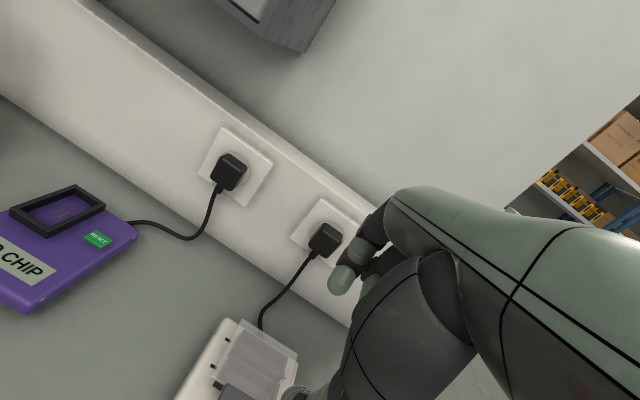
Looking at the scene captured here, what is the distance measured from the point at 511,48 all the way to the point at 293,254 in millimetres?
393

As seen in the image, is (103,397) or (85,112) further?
(85,112)

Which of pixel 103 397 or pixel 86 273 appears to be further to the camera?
pixel 86 273

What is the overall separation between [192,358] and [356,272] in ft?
0.738

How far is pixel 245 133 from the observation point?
370 mm

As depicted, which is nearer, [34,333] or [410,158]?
[34,333]

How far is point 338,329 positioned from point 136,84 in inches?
18.36

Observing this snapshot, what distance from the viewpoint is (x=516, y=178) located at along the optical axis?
1.290ft

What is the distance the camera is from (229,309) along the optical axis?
1.224ft

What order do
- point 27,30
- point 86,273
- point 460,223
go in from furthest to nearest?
point 27,30, point 86,273, point 460,223

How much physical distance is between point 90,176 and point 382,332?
1.545 feet

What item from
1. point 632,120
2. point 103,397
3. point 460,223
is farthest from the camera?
point 632,120

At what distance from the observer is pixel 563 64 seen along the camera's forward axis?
334 millimetres

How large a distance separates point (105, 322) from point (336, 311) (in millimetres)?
311

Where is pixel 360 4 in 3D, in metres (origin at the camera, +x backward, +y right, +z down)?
(-0.343, 0.050, -0.240)

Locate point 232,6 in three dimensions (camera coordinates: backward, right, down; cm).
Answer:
(-21.6, -6.7, -14.9)

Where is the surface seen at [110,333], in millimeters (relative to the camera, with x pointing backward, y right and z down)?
(-277, -207, 132)

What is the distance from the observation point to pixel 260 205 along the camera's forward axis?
40.9cm

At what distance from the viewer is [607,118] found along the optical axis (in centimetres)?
34.8

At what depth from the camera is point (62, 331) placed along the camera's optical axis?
0.843 ft

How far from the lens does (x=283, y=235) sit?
423 millimetres

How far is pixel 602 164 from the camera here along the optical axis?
2475 millimetres

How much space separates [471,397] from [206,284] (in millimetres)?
2364
